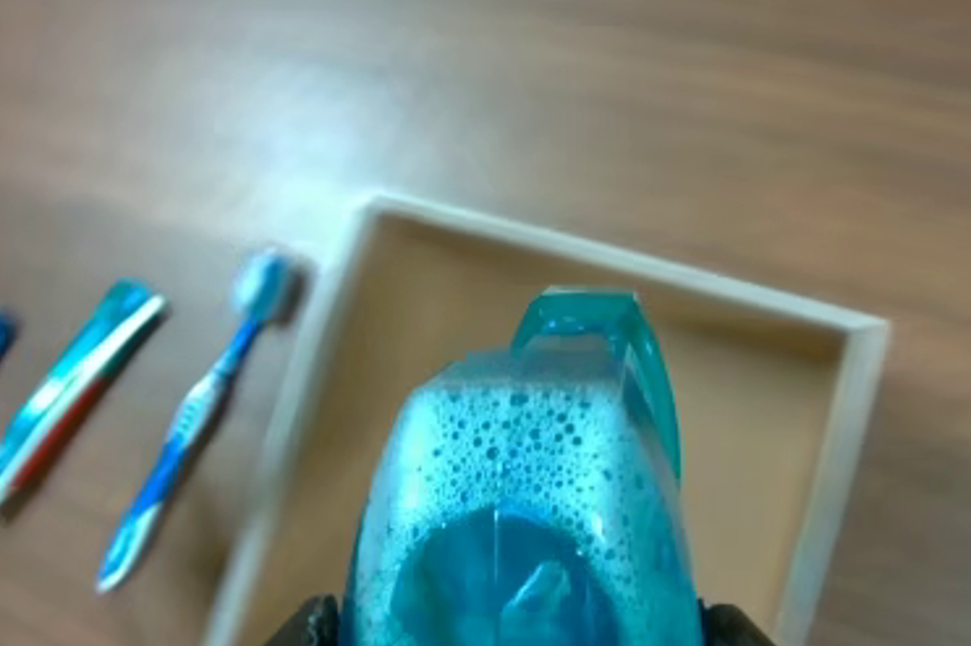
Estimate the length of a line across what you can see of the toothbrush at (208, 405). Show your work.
Real size: about 17.8 cm
Edges: (125, 579), (281, 256)
Size in the image = sqrt((281 - 125)^2 + (579 - 256)^2) = 359 px
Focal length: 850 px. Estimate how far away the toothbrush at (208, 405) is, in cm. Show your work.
Depth = focal length * real size / size in the image = 850 * 17.8 / 359 = 42.1 cm
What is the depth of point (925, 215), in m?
0.365
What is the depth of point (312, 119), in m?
0.438
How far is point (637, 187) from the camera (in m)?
0.394
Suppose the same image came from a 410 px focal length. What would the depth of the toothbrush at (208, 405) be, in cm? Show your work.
Depth = focal length * real size / size in the image = 410 * 17.8 / 359 = 20.3 cm
